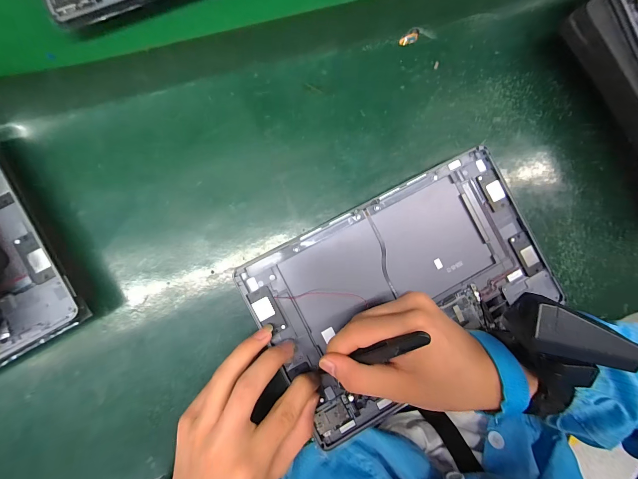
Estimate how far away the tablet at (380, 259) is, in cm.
25.5
